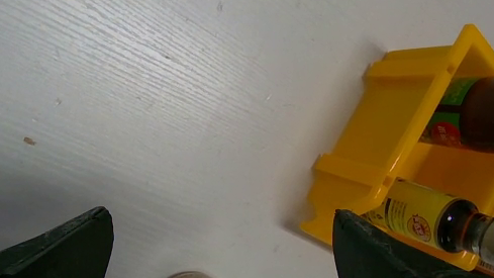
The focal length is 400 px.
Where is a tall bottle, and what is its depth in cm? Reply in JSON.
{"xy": [446, 221], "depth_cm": 24.6}
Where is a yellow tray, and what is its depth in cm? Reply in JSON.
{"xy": [378, 149], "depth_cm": 27.9}
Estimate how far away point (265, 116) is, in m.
0.302
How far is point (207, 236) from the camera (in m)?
0.300
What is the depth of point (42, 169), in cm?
24.5
